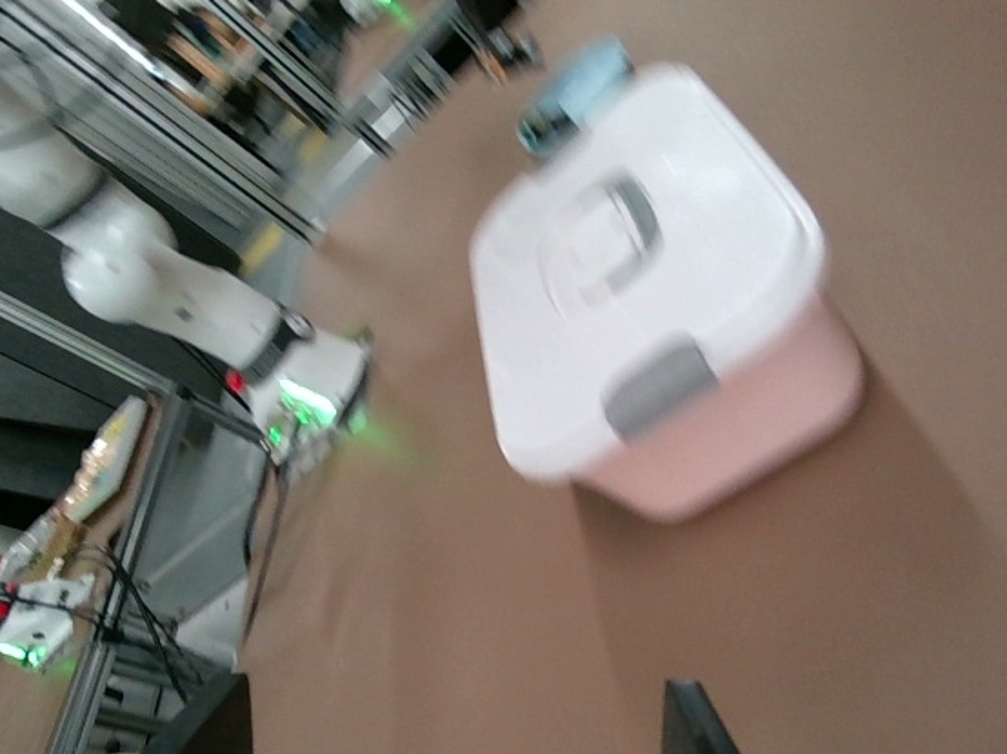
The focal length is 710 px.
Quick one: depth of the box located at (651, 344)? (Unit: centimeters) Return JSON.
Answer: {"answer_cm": 41.8}
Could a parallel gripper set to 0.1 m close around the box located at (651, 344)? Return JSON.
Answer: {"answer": false}
